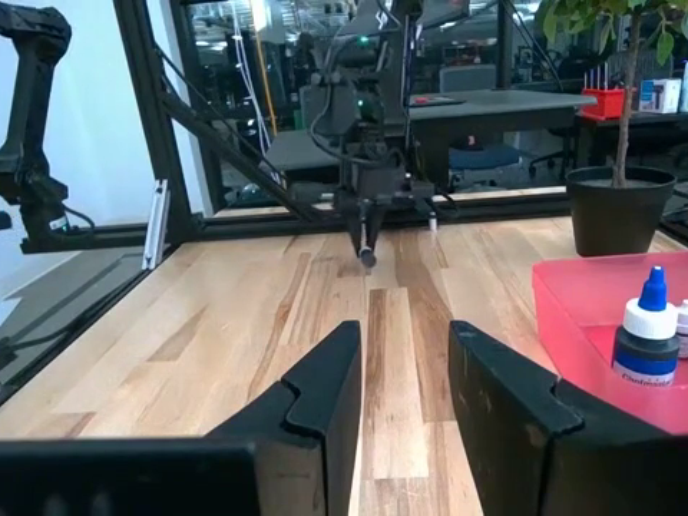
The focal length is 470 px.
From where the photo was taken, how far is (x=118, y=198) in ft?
10.128

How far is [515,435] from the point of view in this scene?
0.222 ft

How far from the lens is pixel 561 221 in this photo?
2.351 feet

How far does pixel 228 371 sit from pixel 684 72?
9.009 feet

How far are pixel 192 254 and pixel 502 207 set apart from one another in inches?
20.37

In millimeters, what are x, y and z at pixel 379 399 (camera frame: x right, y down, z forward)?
(28, 111, 364)

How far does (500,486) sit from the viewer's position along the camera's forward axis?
7.4 cm

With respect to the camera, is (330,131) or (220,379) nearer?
(220,379)

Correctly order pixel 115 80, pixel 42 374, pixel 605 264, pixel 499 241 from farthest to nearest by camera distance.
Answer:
pixel 115 80 > pixel 499 241 > pixel 42 374 > pixel 605 264

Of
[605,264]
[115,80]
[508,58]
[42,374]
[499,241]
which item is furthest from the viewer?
[115,80]

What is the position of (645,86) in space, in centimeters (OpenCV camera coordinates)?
(148.4, -84.3, 220.8)

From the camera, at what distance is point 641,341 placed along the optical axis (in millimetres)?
260

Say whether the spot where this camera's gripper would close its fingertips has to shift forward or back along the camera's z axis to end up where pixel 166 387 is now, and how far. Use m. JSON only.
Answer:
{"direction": "forward", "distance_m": 0.295}

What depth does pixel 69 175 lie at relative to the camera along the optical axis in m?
2.915

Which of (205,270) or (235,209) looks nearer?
(205,270)

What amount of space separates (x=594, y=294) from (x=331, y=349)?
1.316 feet

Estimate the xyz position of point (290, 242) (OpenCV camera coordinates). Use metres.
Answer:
(-0.086, -0.024, 0.755)

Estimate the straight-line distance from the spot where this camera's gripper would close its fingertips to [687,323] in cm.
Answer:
36.3

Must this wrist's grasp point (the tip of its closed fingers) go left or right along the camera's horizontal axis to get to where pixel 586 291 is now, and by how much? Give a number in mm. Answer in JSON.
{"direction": "right", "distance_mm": 207}

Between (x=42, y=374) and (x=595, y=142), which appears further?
(x=595, y=142)

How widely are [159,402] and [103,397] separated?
0.054 m

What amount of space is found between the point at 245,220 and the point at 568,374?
2.059 ft

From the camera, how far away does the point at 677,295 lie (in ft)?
1.346

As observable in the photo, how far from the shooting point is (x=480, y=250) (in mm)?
639

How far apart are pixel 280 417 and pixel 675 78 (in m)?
2.931

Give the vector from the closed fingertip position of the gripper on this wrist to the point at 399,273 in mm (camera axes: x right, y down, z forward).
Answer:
(56, 0, 485)

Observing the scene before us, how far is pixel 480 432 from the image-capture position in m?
0.082
